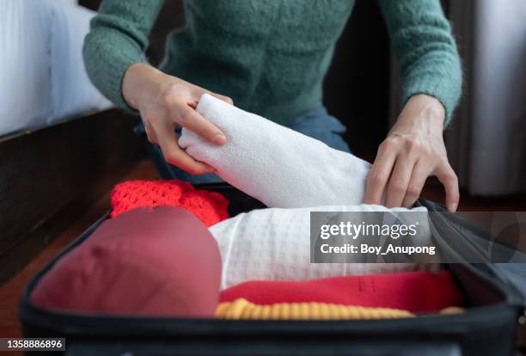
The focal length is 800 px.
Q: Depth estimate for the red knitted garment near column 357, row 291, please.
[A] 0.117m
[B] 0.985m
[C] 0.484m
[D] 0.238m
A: B
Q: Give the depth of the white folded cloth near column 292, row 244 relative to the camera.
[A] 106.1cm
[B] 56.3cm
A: A
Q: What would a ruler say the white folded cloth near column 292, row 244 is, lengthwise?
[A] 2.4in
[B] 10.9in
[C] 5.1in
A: B
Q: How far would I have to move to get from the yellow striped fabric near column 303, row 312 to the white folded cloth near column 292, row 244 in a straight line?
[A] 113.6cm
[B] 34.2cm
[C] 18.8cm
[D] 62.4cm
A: C
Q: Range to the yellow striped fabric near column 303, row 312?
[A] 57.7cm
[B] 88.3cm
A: B
